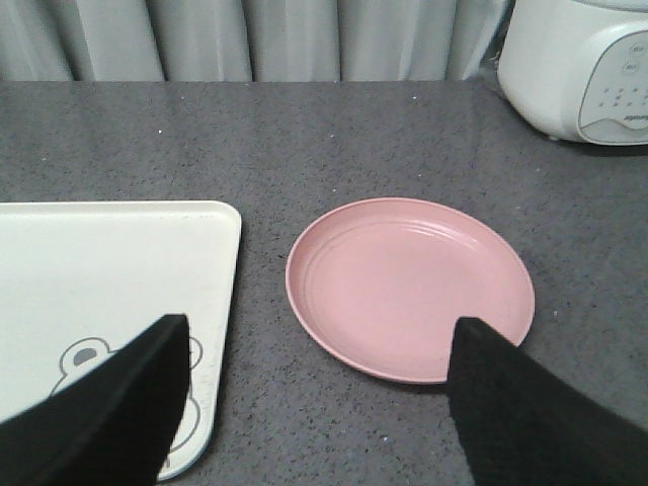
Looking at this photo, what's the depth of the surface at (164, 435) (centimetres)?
10.4 cm
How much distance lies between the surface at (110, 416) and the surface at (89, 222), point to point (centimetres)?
45.4 cm
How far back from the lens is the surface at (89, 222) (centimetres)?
48.9 cm
